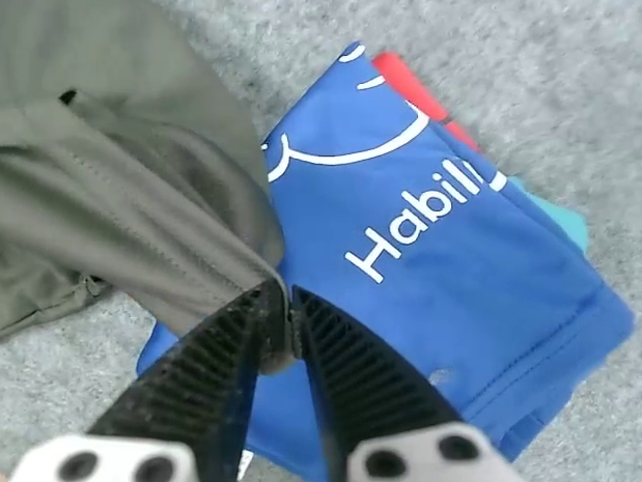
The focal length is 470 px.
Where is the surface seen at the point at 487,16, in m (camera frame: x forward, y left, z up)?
(0.215, -0.076, 0.102)

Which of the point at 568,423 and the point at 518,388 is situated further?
the point at 568,423

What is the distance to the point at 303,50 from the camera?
20.8 cm

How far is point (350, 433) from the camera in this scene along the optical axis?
8.4cm

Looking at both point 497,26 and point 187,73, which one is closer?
point 187,73

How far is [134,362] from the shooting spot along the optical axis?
0.810 ft

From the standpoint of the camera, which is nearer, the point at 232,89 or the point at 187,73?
the point at 187,73

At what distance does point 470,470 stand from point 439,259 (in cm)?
13.3

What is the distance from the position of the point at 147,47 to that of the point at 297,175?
0.240 ft

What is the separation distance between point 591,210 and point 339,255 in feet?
0.489

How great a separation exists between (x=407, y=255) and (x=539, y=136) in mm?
99

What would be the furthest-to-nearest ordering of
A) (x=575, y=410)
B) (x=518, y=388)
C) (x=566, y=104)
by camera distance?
(x=575, y=410) > (x=566, y=104) > (x=518, y=388)

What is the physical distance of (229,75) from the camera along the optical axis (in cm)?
20.8

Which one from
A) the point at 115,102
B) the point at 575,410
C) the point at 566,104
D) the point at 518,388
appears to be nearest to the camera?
the point at 115,102

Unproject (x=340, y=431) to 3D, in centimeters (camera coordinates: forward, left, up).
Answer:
(8.5, -0.4, -3.4)

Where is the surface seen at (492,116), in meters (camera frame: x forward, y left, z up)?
(0.230, -0.083, 0.060)

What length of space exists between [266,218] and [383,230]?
0.178 ft

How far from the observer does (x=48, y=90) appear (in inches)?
6.98

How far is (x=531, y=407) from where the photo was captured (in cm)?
20.0

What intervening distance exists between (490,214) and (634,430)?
226 millimetres

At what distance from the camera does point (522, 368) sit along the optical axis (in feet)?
0.642

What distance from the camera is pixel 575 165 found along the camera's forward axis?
0.245 meters

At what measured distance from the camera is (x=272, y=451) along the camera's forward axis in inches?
8.41
